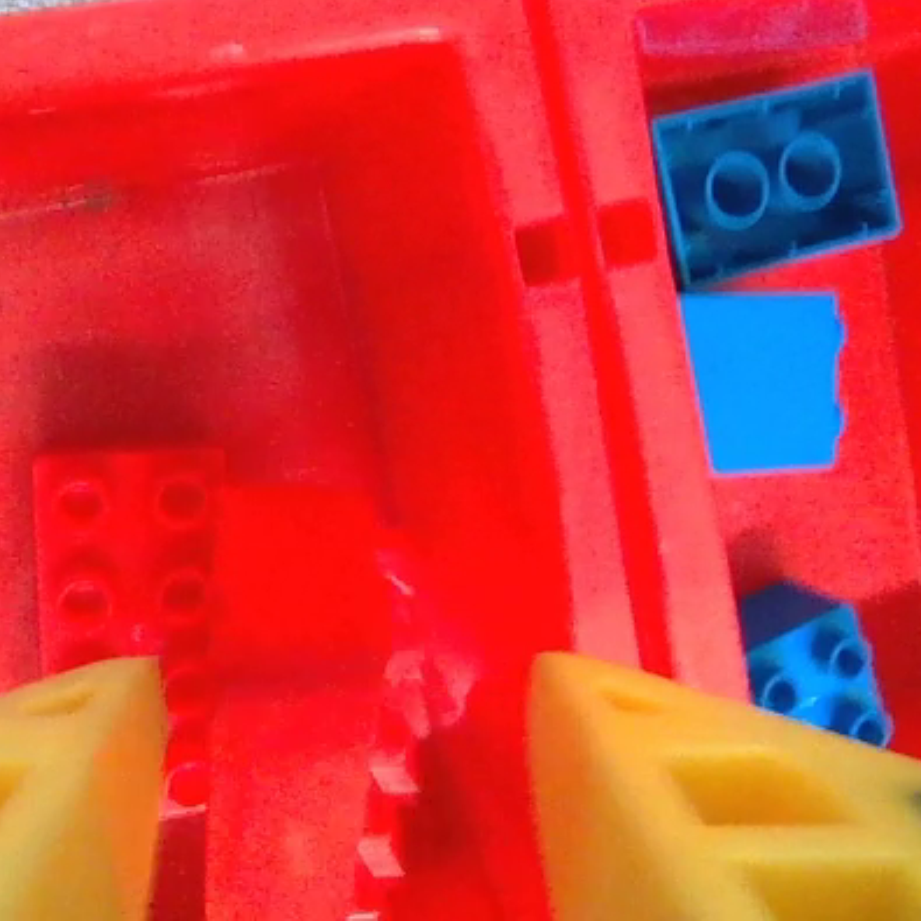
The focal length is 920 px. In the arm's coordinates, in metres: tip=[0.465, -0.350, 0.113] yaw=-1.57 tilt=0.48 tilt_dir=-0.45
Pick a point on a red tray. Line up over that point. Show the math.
Red tray: at (574, 269)
Spot straight below the gripper: (243, 541)
Error right in the picture ≈ 0.028 m
Error up in the picture ≈ 0.046 m
Picture right, in the arm's axes = (cos(yaw), sin(yaw)) = (cos(-1.57), sin(-1.57)) = (0.001, -1.000)
Picture up, in the arm's axes = (-sin(yaw), cos(yaw)) = (1.000, 0.001)
Move = error right · picture right + error up · picture up = 0.028 · (0.001, -1.000) + 0.046 · (1.000, 0.001) = (0.046, -0.028) m
Target = tip + move = (0.465, -0.350) + (0.046, -0.028) = (0.511, -0.378) m
Length of the move = √(0.046² + (-0.028)²) = 0.054 m
Already lined up (within 0.02 m)? 0.054 ≥ 0.02, so no
